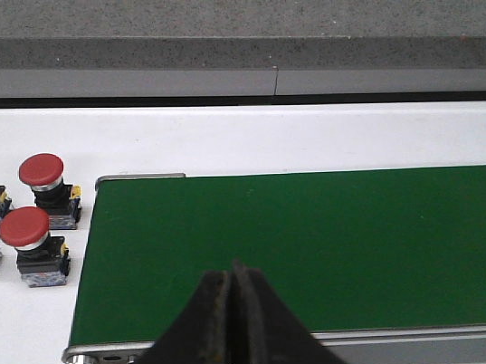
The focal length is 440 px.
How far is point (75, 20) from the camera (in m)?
0.515
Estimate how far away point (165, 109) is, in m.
0.566
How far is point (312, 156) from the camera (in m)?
0.514
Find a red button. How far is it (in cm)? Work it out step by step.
Pixel: (40, 169)
Edges: (19, 169), (62, 169)
Size in the image = 62 - 19 = 43 px
Actual size ≈ 3.7 cm
Depth = focal length · actual size / size in the image = 440 · 3.7 / 43 = 37.9 cm
